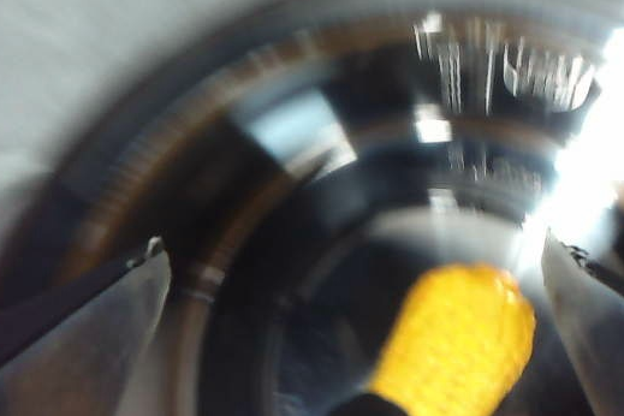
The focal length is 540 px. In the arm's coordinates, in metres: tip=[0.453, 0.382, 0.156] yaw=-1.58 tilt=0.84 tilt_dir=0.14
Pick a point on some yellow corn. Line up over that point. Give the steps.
Yellow corn: at (459, 350)
Spot straight below the gripper: (404, 331)
Error right in the image ≈ 0.023 m
Error up in the image ≈ -0.018 m
Image right, in the arm's axes = (cos(yaw), sin(yaw)) = (cos(-1.58), sin(-1.58)) = (-0.009, -1.000)
Image up, in the arm's axes = (-sin(yaw), cos(yaw)) = (1.000, -0.009)
Move = error right × image right + error up × image up = 0.023 × (-0.009, -1.000) + (-0.018) × (1.000, -0.009) = (-0.018, -0.023) m
New position = tip + move = (0.453, 0.382) + (-0.018, -0.023) = (0.435, 0.359) m
Distance to move = √((-0.018)² + (-0.023)²) = 0.029 m
Lined up before moving (within 0.02 m)? 0.029 ≥ 0.02, so no
